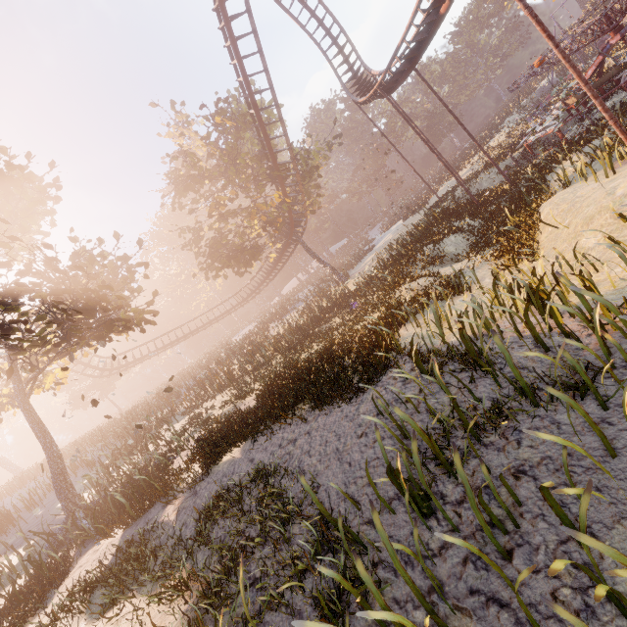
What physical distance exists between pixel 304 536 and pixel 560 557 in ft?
9.86

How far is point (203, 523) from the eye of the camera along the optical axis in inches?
252

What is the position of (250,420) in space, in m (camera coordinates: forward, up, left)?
(10.28, -3.52, 2.07)

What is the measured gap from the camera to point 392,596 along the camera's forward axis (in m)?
3.17

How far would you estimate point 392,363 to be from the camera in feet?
26.3

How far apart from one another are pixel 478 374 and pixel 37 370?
53.7 ft

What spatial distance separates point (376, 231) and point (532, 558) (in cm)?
6790

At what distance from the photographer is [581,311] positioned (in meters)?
4.52

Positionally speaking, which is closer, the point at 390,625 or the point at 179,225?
the point at 390,625

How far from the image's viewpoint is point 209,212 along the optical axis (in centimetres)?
2295

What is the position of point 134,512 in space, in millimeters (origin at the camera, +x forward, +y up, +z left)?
(9641, -6131, 5498)

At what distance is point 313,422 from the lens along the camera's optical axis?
26.1 feet

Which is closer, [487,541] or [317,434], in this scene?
[487,541]

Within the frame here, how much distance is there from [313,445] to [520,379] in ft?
14.7

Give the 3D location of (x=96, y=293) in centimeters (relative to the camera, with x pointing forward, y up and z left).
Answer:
(1171, 75, 811)

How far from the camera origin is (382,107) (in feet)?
247

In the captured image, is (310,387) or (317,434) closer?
(317,434)

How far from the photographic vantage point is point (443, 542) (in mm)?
3307

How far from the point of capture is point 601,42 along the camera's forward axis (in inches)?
1223

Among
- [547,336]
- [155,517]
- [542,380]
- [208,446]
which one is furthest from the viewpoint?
[208,446]

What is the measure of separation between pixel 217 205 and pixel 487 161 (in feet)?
76.9

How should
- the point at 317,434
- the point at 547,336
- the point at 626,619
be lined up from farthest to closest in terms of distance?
the point at 317,434 → the point at 547,336 → the point at 626,619

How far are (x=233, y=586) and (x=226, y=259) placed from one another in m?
24.2
